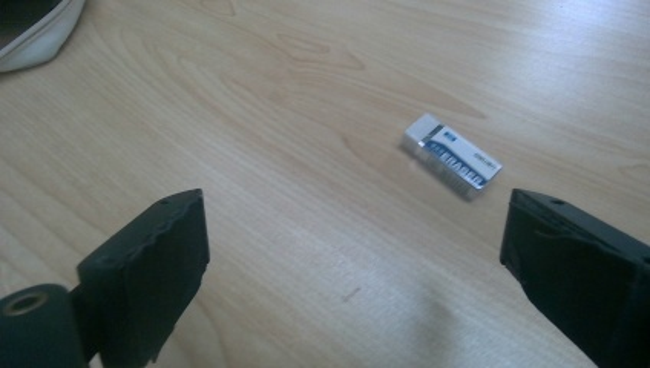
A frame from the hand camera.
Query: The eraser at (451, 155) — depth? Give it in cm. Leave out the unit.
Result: 14.9
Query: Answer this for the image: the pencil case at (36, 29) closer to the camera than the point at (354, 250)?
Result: no
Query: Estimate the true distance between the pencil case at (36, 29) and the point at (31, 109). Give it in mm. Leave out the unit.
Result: 49
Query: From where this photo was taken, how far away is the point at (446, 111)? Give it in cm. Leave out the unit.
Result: 17.6
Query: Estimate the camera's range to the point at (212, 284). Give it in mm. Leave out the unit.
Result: 135
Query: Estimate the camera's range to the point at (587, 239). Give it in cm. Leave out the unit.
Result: 6.7
